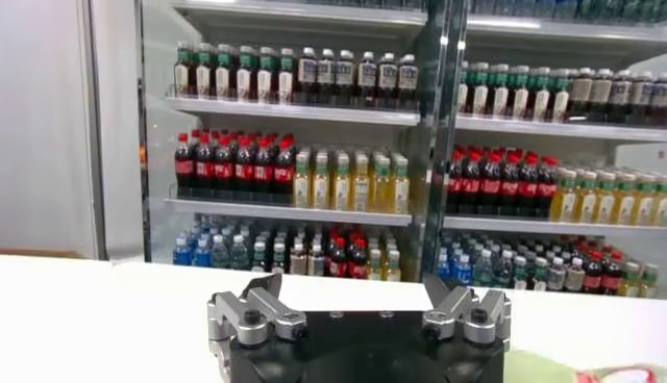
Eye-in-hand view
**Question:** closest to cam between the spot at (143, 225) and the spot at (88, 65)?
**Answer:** The spot at (143, 225)

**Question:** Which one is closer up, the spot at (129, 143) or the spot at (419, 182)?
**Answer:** The spot at (419, 182)

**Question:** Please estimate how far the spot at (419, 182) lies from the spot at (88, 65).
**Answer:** 1.73 meters

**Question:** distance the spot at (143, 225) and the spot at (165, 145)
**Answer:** 0.30 meters

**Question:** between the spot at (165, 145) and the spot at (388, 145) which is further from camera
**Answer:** The spot at (388, 145)

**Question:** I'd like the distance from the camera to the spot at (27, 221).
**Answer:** 1.94 meters

